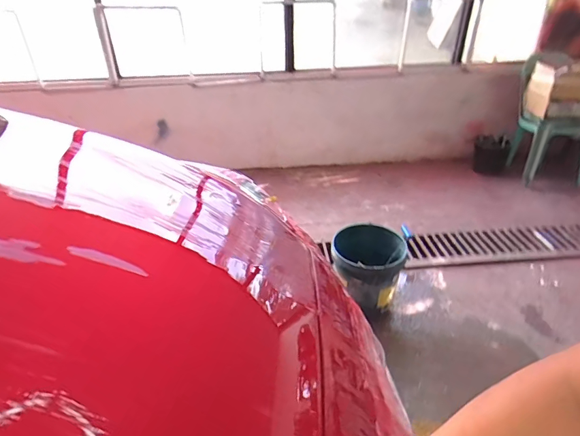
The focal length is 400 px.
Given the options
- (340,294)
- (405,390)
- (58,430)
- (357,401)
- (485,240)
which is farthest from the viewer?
(485,240)

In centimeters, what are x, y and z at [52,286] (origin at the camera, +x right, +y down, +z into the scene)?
(-36.0, 10.4, 60.1)

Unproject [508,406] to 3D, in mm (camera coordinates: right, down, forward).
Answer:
(205, 177, 372)

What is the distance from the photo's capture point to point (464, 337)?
5.689 ft

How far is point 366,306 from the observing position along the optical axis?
1.723m

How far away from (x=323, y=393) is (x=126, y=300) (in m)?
0.341

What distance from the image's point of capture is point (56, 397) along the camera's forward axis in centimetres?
47.8

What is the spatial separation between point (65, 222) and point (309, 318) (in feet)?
1.567

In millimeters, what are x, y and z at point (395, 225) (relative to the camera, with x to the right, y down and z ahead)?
(755, 56, 2843)

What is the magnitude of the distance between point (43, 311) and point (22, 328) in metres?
0.033

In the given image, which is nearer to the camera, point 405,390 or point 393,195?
point 405,390

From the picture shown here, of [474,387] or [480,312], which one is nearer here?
[474,387]

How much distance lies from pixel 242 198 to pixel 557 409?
0.761m

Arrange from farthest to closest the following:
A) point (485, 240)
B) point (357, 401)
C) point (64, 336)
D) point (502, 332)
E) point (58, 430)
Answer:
point (485, 240), point (502, 332), point (357, 401), point (64, 336), point (58, 430)

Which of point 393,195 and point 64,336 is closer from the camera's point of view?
point 64,336

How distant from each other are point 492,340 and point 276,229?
4.282 ft

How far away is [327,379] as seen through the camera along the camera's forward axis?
0.644m

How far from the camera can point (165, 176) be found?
94.6cm

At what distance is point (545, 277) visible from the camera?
6.688 ft

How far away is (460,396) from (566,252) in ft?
4.165

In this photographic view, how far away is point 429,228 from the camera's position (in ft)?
7.918

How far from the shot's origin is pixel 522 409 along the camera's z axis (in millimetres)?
366

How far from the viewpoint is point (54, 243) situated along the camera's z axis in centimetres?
67.1
